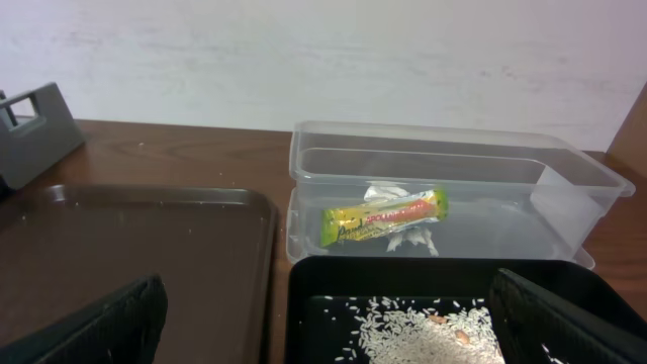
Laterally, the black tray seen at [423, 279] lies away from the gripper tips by 91 mm right.
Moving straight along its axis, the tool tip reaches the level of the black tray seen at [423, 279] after 159 mm.
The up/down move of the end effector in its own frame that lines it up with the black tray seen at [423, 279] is 131 mm down.
